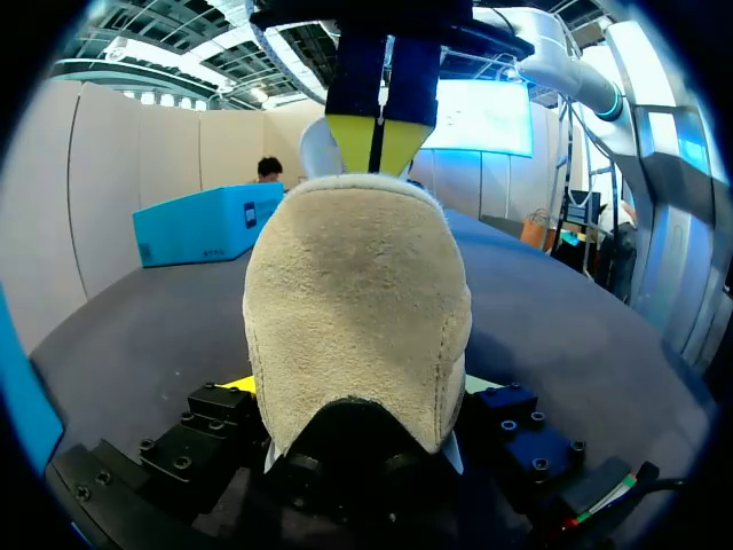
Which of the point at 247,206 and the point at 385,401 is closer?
the point at 385,401

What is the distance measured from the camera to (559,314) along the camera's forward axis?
20.7cm

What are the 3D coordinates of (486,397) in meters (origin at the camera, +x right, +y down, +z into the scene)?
(0.040, 0.038, 0.065)

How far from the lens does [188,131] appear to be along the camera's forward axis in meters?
1.544

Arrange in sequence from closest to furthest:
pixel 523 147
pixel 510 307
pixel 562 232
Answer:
1. pixel 510 307
2. pixel 523 147
3. pixel 562 232

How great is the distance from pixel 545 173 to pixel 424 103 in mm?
2419

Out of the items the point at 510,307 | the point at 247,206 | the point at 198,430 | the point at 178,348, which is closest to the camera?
the point at 198,430

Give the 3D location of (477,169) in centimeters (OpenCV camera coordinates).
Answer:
(99.7, -98.8, 182.0)

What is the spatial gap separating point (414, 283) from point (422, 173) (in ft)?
7.265

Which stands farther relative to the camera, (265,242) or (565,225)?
(565,225)

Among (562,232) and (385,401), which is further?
(562,232)

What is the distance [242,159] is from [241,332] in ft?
8.835

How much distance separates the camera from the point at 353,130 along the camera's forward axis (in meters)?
0.082

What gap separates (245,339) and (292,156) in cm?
260.2

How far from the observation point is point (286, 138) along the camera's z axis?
7.323 feet

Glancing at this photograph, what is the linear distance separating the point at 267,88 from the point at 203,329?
5068mm

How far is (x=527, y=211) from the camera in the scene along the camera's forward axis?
175.5cm

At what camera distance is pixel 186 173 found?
1705mm

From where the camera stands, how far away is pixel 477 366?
0.157 m

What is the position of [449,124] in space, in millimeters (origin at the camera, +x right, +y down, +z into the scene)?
(689, -1266, 1581)

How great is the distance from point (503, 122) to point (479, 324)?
78.07 inches

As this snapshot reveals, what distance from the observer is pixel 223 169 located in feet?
6.729

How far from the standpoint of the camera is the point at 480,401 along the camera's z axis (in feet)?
0.211
